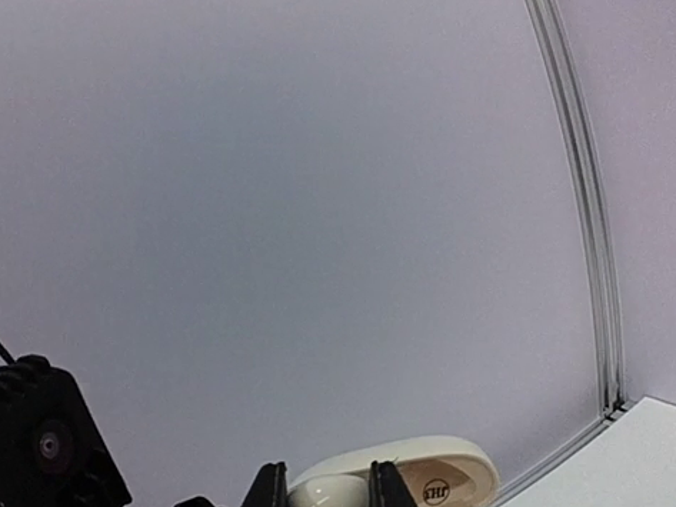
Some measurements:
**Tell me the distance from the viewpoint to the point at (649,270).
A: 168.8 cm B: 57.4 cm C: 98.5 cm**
B

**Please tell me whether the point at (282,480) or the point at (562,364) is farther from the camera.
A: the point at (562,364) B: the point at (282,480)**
A

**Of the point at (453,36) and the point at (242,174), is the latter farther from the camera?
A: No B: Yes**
A

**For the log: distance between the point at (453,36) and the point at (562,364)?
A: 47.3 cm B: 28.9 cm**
A

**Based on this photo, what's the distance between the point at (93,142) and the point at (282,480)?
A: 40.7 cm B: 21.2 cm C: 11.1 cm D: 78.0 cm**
A

